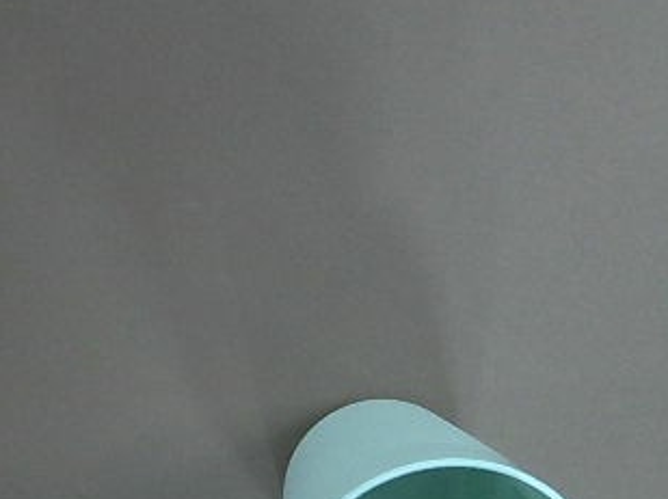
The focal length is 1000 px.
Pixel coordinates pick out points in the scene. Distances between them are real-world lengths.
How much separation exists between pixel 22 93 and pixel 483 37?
0.422 ft

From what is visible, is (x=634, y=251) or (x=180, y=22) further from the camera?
(x=634, y=251)

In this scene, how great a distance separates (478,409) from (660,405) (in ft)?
0.18

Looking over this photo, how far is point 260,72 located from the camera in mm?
279

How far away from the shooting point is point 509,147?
0.29 m

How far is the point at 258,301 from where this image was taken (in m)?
0.29

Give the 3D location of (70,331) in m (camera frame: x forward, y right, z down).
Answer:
(0.282, -0.076, 0.024)

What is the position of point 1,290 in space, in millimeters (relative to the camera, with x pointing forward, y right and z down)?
(277, -94, 12)

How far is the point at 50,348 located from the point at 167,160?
0.06 meters

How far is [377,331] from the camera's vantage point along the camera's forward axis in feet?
0.97

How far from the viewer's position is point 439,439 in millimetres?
268

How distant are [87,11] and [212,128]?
0.152 feet

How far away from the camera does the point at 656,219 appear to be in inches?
11.87

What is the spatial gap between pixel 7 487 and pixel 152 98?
121 mm

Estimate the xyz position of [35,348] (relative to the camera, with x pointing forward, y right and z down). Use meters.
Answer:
(0.281, -0.085, 0.029)

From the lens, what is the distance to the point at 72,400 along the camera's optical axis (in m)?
0.28

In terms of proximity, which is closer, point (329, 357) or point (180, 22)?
point (180, 22)

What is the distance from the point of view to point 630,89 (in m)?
0.29

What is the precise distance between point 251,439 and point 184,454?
2.0cm

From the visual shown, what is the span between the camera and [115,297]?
0.28m
